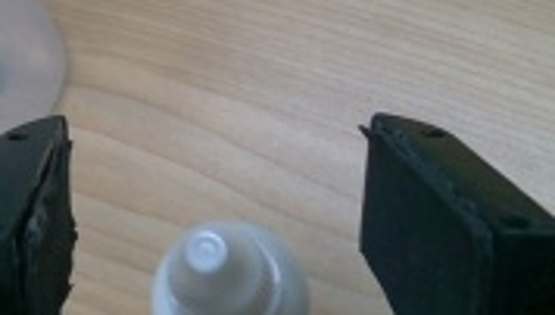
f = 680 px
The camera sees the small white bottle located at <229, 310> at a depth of 11cm.
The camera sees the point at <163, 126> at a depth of 20cm.
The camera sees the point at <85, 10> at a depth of 22cm.
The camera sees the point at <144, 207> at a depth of 19cm.
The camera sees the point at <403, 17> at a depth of 21cm.
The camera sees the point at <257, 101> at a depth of 20cm.
